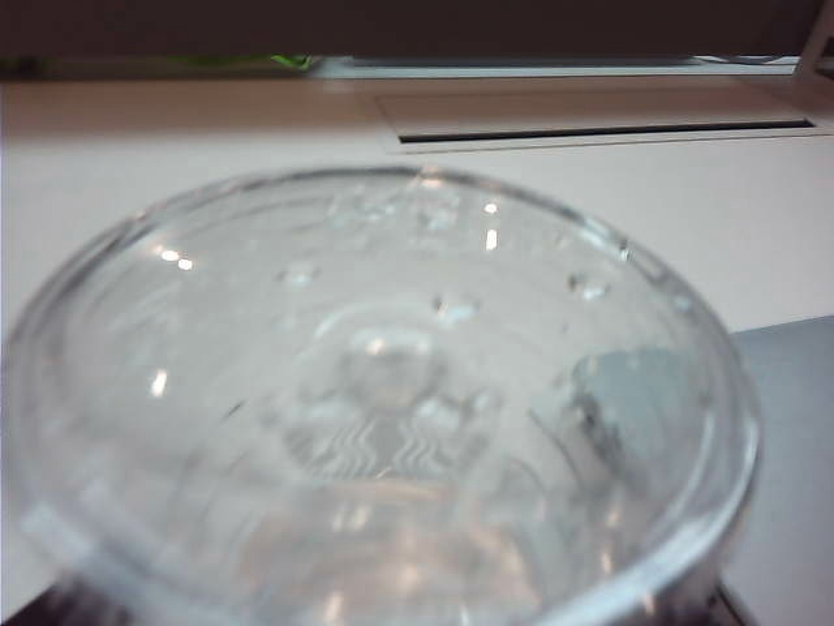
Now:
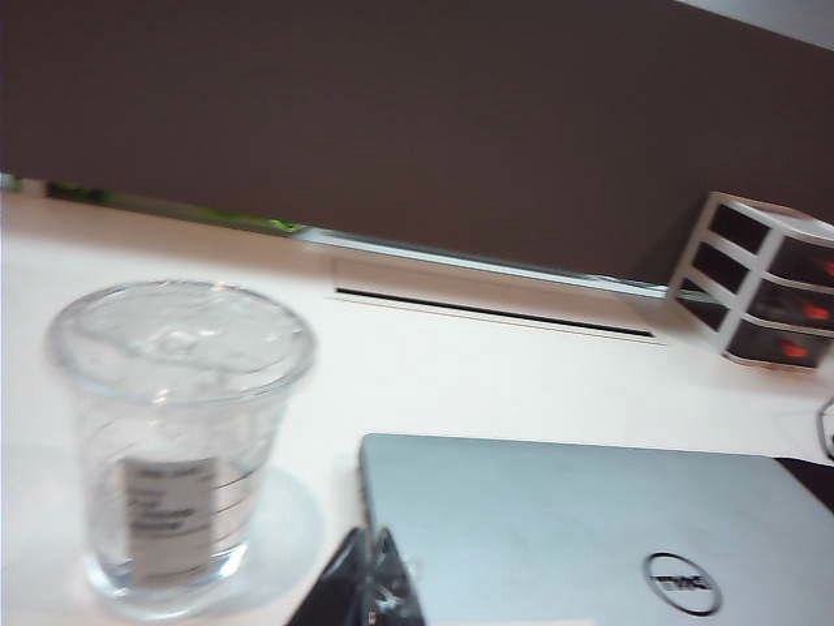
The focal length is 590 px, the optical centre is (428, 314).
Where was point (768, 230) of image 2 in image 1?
out of view
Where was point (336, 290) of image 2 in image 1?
[401, 139]
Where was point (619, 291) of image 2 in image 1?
[736, 74]
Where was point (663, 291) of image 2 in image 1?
[793, 64]
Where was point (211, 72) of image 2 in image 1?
out of view
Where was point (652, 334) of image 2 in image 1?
[811, 122]
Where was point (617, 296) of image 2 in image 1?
[738, 81]
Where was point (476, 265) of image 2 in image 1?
[554, 72]
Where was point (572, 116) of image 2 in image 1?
out of view
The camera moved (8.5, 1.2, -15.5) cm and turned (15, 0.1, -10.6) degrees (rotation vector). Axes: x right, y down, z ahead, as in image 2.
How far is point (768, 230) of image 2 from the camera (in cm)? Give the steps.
In image 1: out of view, so can't triangulate
Estimated depth ≈ 64.6 cm
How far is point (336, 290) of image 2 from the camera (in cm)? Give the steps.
In image 1: (401, 139)
Lens distortion: small
Without the rotation = (401, 139) rotated by (-15, -0.1, 10.6) degrees = (418, 296)
Shift in x = 418 - 336 = 82 px
Pixels from centre = 418 - 428 = -10 px
Depth = (focal length · move right - pixels from centre · move ahead) / shift = (590 · 8.5 - (-10) · (-15.5)) / 82 = (5015 - 155) / 82 = 4860 / 82 = 59.3 cm
